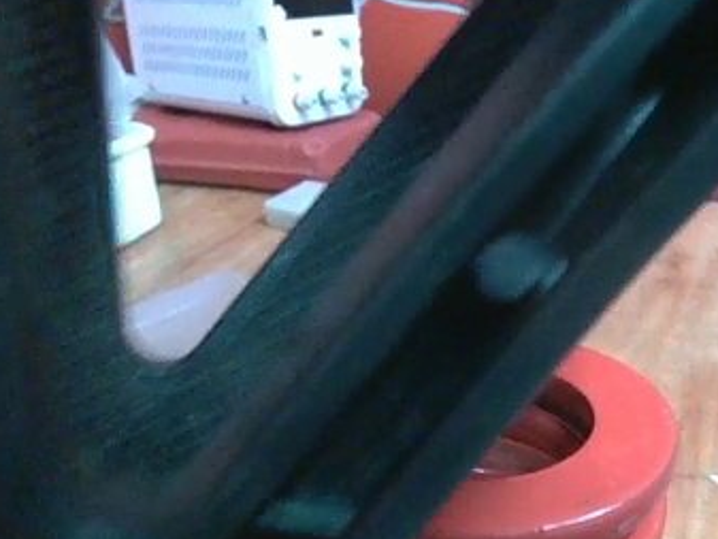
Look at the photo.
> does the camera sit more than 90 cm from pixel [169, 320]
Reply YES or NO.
NO
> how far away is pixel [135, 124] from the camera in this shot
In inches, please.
24.3 in
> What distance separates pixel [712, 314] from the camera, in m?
0.436 m
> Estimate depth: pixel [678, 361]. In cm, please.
40.3 cm
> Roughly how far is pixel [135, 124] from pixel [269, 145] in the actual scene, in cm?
9.7 cm
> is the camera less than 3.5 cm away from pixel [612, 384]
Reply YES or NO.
NO
